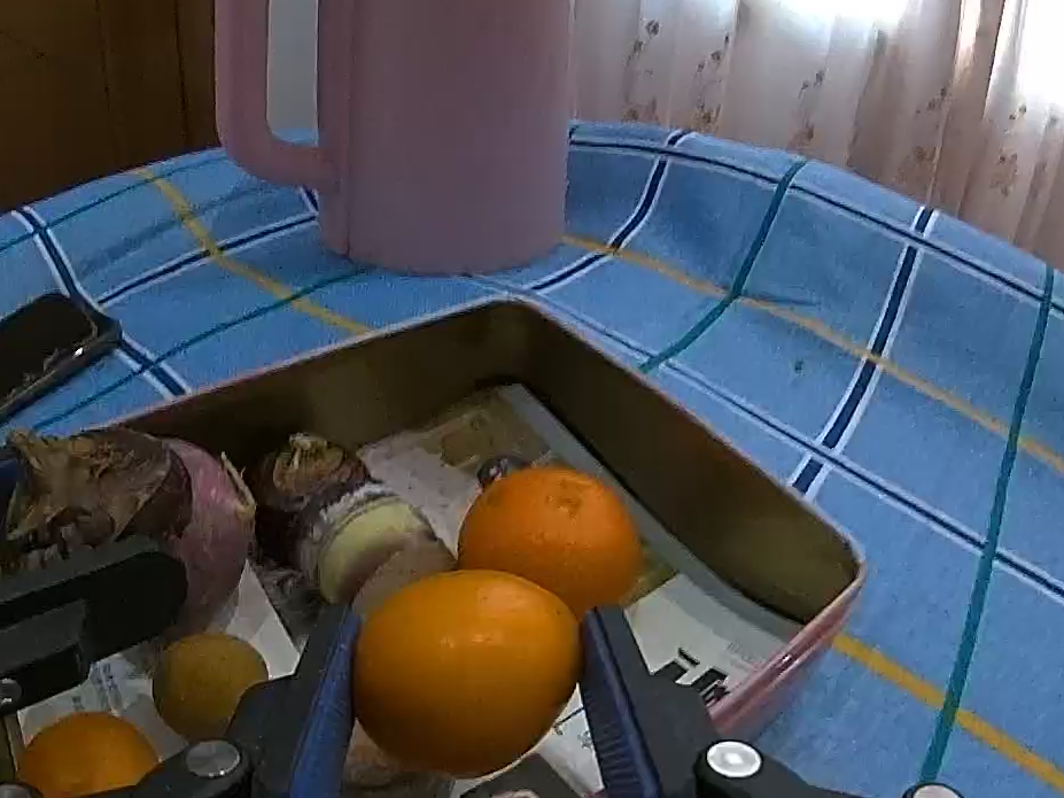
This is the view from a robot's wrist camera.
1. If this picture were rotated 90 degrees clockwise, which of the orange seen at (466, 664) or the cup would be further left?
the orange
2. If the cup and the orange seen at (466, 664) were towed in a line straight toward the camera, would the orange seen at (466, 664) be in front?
yes
